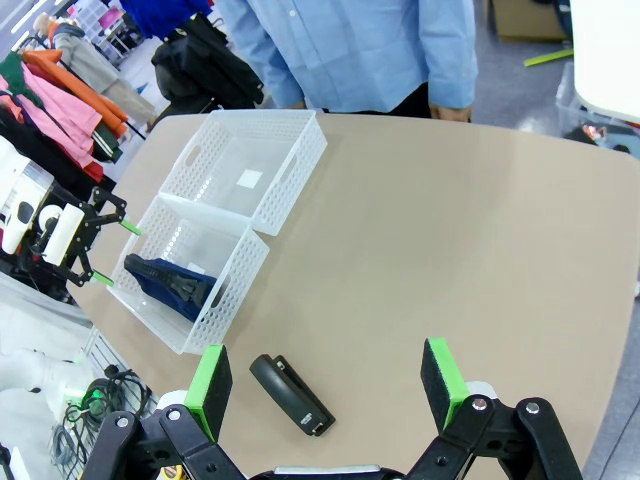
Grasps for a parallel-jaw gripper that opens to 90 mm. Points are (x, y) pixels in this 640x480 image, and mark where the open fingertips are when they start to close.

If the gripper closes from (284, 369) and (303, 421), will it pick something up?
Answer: No

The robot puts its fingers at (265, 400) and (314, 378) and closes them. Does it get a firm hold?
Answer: Yes

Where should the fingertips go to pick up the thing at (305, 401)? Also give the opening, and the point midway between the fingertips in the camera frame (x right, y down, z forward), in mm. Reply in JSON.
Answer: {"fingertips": [[261, 398], [322, 385]], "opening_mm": 88, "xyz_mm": [-37, 180, 425]}

